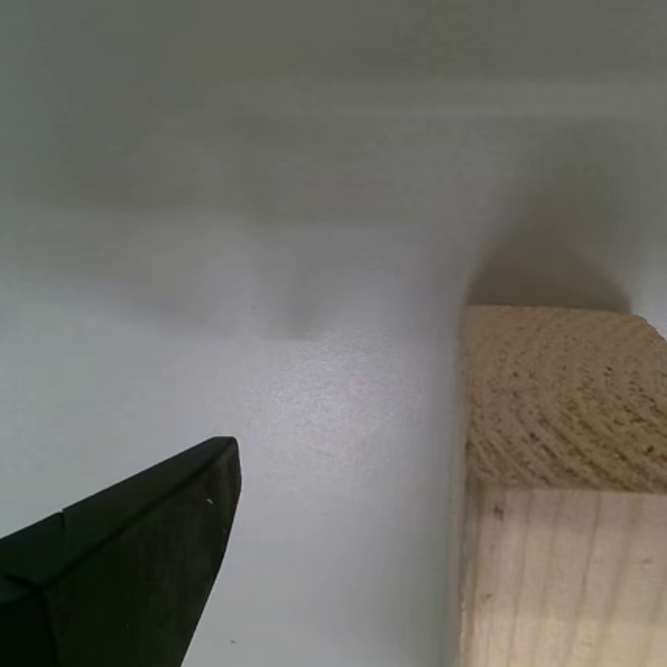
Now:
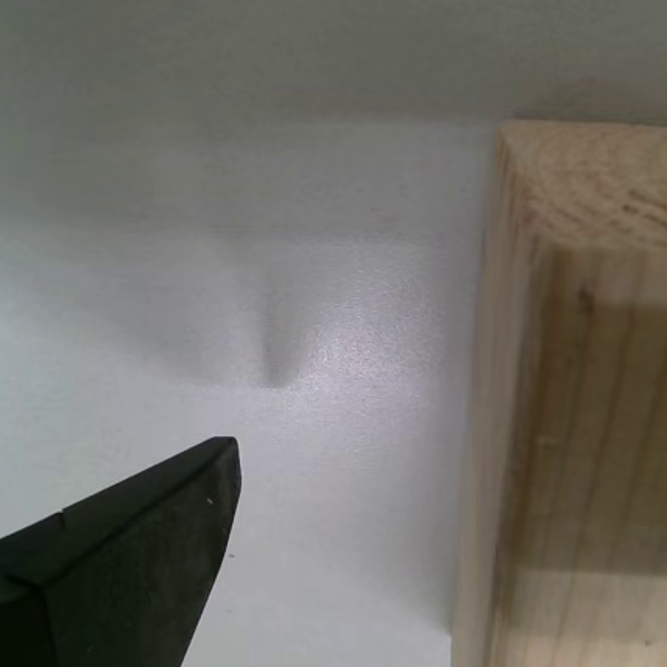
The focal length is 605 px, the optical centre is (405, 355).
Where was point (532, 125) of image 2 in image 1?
[492, 308]
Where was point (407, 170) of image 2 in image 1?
[397, 334]
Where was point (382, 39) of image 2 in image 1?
[377, 243]
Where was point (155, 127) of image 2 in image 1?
[200, 301]
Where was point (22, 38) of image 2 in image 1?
[103, 240]
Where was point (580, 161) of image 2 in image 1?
[517, 367]
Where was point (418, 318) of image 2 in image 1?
[407, 443]
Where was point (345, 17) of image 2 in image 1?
[349, 228]
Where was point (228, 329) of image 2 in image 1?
[252, 450]
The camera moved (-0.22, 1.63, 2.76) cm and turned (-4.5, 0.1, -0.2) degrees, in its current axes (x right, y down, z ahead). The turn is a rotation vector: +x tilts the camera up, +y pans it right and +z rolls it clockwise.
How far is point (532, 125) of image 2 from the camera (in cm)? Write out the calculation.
In image 1: (492, 308)
Lens distortion: small
With the camera's turn undone = (492, 308) rotated by (4.5, -0.1, 0.2) degrees = (492, 260)
Shift in y = 260 − 125 = 135 px
Pixels from centre = 260 − 355 = -95 px
Depth = (focal length × move down − pixels from centre × move ahead) / shift = (605 × 1.63 − (-95) × 2.76) / 135 = (986.15 − (-262.2)) / 135 = 1248.35 / 135 = 9.2 cm
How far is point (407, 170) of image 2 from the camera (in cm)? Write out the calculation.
In image 1: (397, 334)
Lens distortion: small
With the camera's turn undone = (397, 334) rotated by (4.5, -0.1, 0.2) degrees = (396, 286)
Shift in y = 286 − 170 = 116 px
Pixels from centre = 286 − 355 = -69 px
Depth = (focal length × move down − pixels from centre × move ahead) / shift = (605 × 1.63 − (-69) × 2.76) / 116 = (986.15 − (-190.44)) / 116 = 1176.59 / 116 = 10.1 cm
